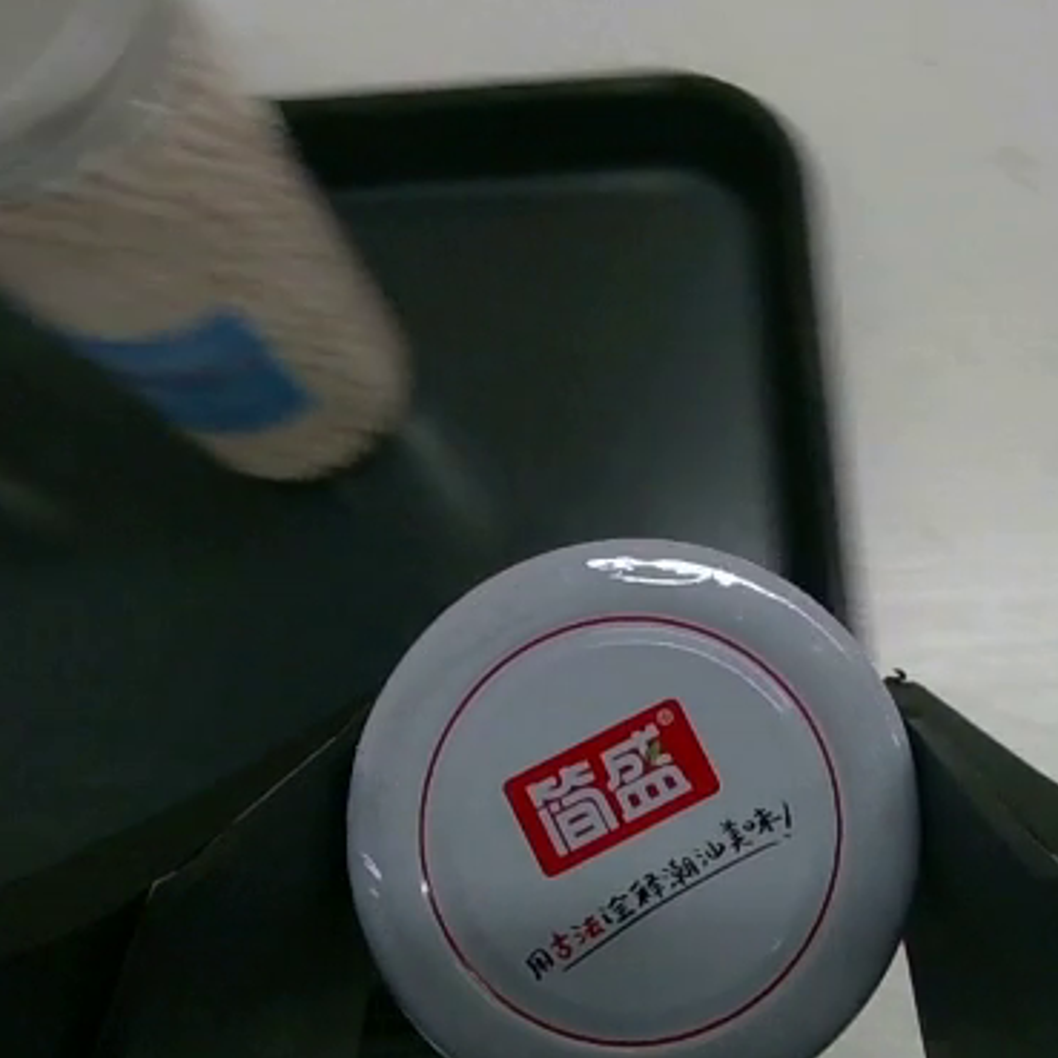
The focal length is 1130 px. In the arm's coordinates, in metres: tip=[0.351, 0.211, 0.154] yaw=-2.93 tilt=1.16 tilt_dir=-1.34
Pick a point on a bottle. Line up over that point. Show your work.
Bottle: pixel (1, 58)
Spot straight below the gripper: (640, 715)
Error right in the picture ≈ -0.086 m
Error up in the picture ≈ 0.088 m
Picture right, in the arm's axes = (cos(yaw), sin(yaw)) = (cos(-2.93), sin(-2.93)) = (-0.978, -0.210)
Picture up, in the arm's axes = (-sin(yaw), cos(yaw)) = (0.210, -0.978)
Move = error right · picture right + error up · picture up = -0.086 · (-0.978, -0.210) + 0.088 · (0.210, -0.978) = (0.103, -0.068) m
Goal = tip + move = (0.351, 0.211) + (0.103, -0.068) = (0.454, 0.143) m
Length of the move = √(0.103² + (-0.068)²) = 0.123 m
Lined up already (within 0.02 m)? 0.123 ≥ 0.02, so no
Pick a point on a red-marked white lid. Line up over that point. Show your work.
Red-marked white lid: pixel (632, 804)
Spot straight below the gripper: (640, 715)
Error right in the picture ≈ 0.003 m
Error up in the picture ≈ -0.015 m
Picture right, in the arm's axes = (cos(yaw), sin(yaw)) = (cos(-2.93), sin(-2.93)) = (-0.978, -0.210)
Picture up, in the arm's axes = (-sin(yaw), cos(yaw)) = (0.210, -0.978)
Move = error right · picture right + error up · picture up = 0.003 · (-0.978, -0.210) + (-0.015) · (0.210, -0.978) = (-0.006, 0.014) m
Goal = tip + move = (0.351, 0.211) + (-0.006, 0.014) = (0.345, 0.225) m
Length of the move = √((-0.006)² + 0.014²) = 0.015 m
Lined up already (within 0.02 m)? 0.015 < 0.02, so yes
